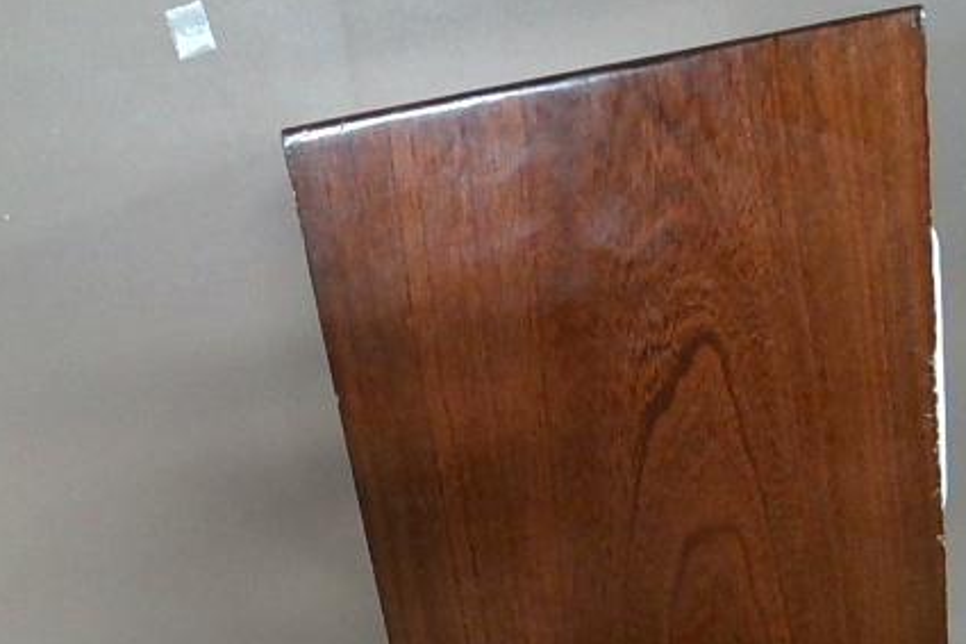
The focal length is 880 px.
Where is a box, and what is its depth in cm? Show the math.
Position in the image: (651, 426)
Edges: (354, 489), (939, 375)
Size in the image = sqrt((939 - 354)**2 + (489 - 375)**2) = 596 px
Real size ~ 25.4 cm
Distance from the camera = focal length * real size / size in the image = 880 * 25.4 / 596 = 37.5 cm
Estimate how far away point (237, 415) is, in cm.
59.2
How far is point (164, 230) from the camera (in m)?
0.562
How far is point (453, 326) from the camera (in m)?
0.365
